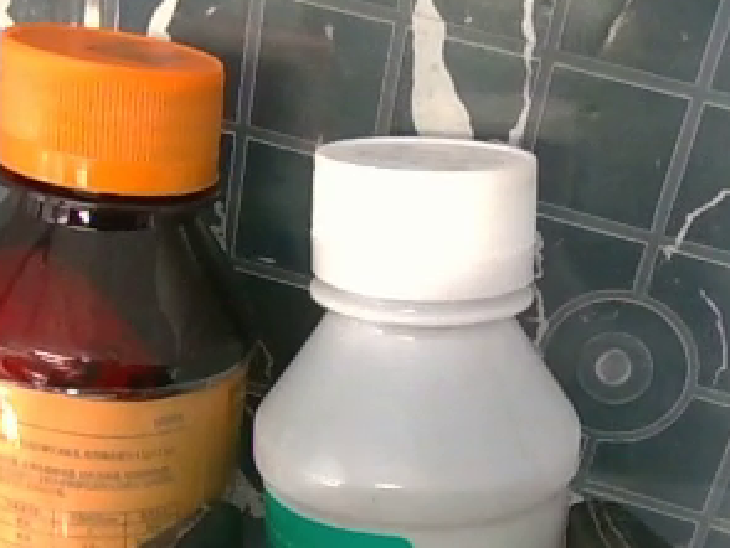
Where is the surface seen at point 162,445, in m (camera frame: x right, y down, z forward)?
(-0.027, 0.023, 0.132)

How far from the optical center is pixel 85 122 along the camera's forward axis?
12.3 cm

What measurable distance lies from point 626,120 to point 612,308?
29mm

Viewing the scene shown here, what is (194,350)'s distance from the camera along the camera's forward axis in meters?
0.13

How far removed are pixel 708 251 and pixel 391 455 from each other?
0.06m

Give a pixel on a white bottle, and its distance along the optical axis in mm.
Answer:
(408,524), 118 mm

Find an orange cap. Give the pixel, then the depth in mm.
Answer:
[108,115], 123 mm

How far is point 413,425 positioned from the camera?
119 mm

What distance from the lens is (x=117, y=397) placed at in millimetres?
128

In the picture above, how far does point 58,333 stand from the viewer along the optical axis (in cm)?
12.7

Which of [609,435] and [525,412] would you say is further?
[609,435]

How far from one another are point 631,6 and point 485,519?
0.07m

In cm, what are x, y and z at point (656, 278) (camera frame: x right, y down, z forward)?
(4.5, 0.1, 14.7)

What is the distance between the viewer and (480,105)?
0.15 m

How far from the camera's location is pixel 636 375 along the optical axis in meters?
0.15

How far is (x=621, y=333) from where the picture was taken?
0.495ft

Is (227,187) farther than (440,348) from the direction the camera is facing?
Yes

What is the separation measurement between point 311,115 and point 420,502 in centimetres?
6.7
